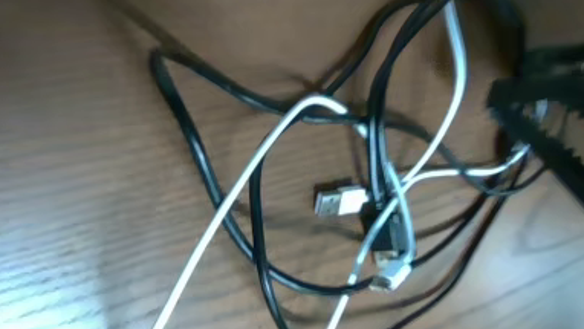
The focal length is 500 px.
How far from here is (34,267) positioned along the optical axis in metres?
0.179

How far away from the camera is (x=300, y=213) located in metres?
0.243

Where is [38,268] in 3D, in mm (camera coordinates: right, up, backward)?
(-92, -38, -180)

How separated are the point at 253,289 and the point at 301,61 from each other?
10.9 centimetres

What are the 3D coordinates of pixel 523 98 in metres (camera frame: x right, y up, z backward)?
(0.107, 0.030, -0.230)

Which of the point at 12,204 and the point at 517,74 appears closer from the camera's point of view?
the point at 12,204

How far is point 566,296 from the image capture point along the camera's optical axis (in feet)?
1.319

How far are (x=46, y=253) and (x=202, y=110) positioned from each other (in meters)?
0.081

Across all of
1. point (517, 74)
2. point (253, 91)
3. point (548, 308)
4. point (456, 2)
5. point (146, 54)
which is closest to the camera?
point (146, 54)

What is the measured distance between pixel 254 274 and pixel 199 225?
38mm

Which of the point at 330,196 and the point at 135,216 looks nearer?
the point at 135,216

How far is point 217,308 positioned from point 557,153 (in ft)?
0.564

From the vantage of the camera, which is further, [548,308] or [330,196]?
[548,308]

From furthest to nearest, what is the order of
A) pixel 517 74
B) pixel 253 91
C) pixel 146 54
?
pixel 517 74 > pixel 253 91 > pixel 146 54

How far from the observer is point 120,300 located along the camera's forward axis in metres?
0.197

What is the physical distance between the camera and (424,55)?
0.281 meters

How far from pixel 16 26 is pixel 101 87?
3.3cm

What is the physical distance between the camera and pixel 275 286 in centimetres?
23.9

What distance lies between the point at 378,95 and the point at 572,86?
0.087 metres

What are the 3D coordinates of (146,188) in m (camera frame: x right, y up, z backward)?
(-0.058, -0.010, -0.200)

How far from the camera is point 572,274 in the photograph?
405mm

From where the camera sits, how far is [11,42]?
17.1cm

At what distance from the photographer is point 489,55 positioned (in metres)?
0.315
